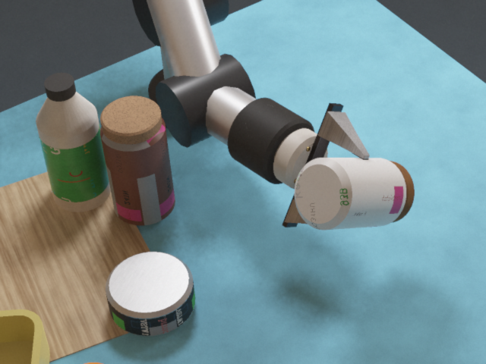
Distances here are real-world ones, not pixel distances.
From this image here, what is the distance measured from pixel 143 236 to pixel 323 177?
10.04 inches

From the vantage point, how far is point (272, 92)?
1.394 m

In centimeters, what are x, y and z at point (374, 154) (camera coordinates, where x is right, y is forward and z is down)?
(14.5, 130.7, -3.1)

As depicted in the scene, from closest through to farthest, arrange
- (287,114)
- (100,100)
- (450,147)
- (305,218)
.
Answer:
(305,218)
(287,114)
(450,147)
(100,100)

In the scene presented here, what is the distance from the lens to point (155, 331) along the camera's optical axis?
112.9 cm

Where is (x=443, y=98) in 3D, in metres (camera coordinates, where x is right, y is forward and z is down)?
(0.232, 1.369, -0.097)

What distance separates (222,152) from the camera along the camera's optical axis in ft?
4.338

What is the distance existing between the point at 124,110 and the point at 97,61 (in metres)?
1.422

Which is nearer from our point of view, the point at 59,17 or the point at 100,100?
the point at 100,100

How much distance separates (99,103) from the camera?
139.6 cm

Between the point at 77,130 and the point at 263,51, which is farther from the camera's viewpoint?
the point at 263,51

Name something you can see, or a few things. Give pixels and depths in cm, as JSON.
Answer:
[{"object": "jar", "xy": [353, 192], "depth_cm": 104.9}, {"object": "can", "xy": [150, 293], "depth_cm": 113.0}]

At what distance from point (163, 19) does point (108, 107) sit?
0.109 m

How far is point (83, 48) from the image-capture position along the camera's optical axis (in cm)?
261.1

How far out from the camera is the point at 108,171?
120.7 cm

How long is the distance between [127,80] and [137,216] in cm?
25.5

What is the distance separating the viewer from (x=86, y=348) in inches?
44.61

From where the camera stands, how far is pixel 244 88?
1209 mm
